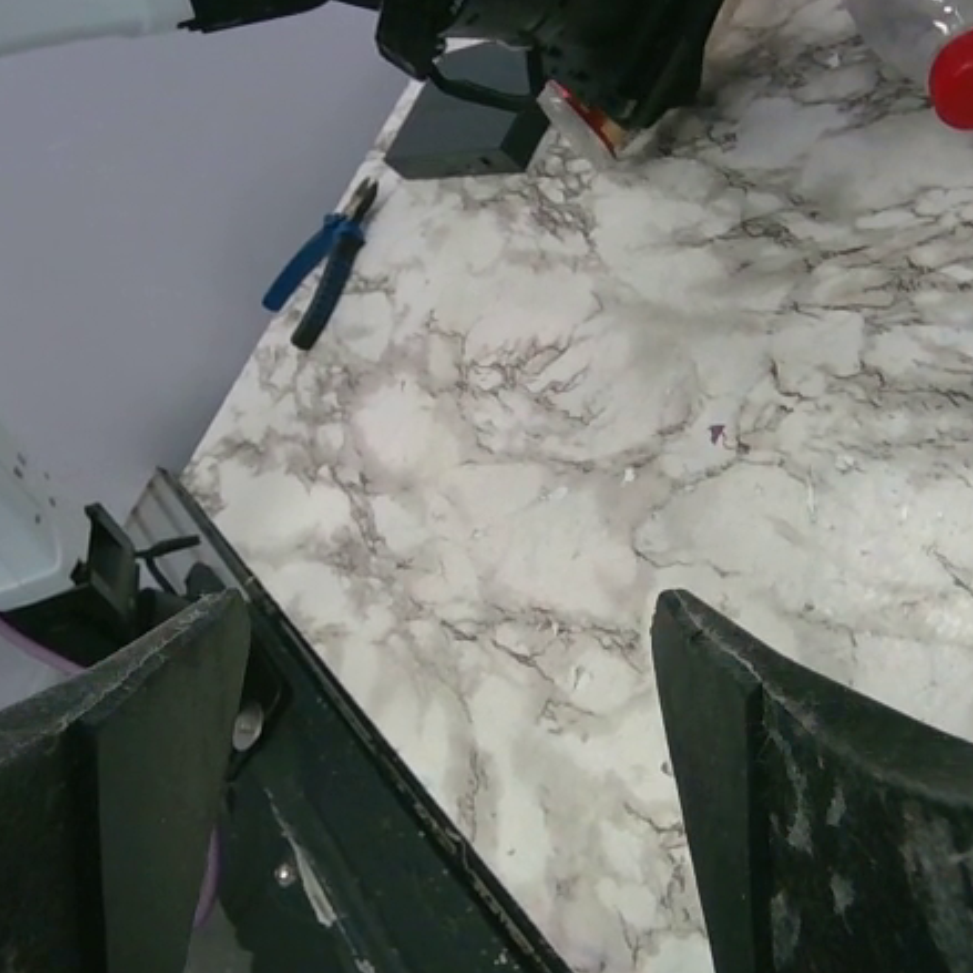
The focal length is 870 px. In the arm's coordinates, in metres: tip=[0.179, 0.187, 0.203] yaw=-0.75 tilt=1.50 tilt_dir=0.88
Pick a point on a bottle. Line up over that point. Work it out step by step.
Bottle: at (925, 9)
Where the gripper would land: (895, 816)
Gap right in the image ≈ 0.109 m
Gap up in the image ≈ 0.268 m
Image right, in the arm's axes = (cos(yaw), sin(yaw)) = (cos(-0.75), sin(-0.75)) = (0.732, -0.682)
Image up, in the arm's axes = (-sin(yaw), cos(yaw)) = (0.682, 0.732)
Move = gap right × image right + gap up × image up = 0.109 × (0.732, -0.682) + 0.268 × (0.682, 0.732) = (0.263, 0.122) m
New position = tip + move = (0.179, 0.187) + (0.263, 0.122) = (0.442, 0.309) m
Distance to move = √(0.263² + 0.122²) = 0.290 m
Lined up before the move (within 0.02 m)? 0.290 ≥ 0.02, so no
